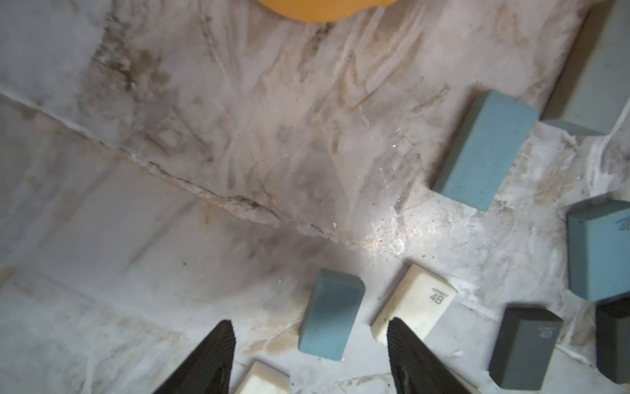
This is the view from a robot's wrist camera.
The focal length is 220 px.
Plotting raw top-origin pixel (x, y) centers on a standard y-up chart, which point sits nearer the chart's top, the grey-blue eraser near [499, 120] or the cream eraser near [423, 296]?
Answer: the cream eraser
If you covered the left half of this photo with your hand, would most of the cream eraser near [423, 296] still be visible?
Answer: yes
